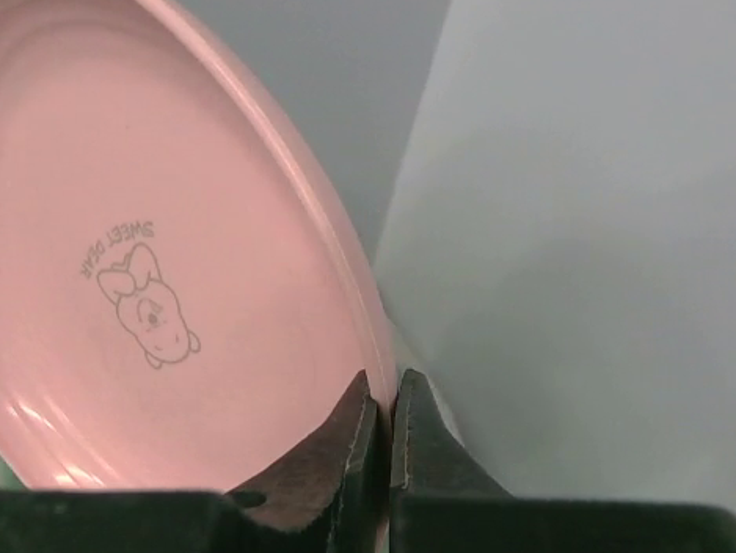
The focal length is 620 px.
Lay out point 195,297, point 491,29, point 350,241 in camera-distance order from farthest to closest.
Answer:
1. point 491,29
2. point 195,297
3. point 350,241

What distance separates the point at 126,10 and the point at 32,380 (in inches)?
5.76

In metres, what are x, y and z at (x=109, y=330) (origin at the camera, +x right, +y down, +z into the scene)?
(-0.082, 0.017, 0.202)

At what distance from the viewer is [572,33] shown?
1.329ft

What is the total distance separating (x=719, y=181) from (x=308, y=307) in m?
0.296

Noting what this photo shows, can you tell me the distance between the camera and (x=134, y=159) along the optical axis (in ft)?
0.550

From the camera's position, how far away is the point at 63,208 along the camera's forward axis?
0.190 meters

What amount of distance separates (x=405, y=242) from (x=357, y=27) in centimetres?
23.1

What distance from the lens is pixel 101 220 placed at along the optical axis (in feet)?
0.603

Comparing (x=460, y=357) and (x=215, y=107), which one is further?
(x=460, y=357)

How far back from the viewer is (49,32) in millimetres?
157

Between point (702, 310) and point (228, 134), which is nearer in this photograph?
point (228, 134)

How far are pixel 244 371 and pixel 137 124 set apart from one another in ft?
0.231

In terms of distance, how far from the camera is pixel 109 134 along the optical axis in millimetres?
169

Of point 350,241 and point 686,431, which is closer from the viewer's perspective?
point 350,241

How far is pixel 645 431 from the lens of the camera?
0.435 metres

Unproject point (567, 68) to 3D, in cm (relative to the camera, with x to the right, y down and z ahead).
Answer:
(13.5, -14.0, 41.4)

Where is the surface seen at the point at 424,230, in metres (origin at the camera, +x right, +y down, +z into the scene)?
(0.057, -0.046, 0.614)

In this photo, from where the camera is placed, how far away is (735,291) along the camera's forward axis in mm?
350

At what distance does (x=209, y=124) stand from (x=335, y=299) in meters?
0.051

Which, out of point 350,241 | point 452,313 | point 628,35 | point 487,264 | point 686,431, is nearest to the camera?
point 350,241

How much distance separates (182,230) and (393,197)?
491mm

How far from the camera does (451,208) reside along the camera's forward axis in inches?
22.29
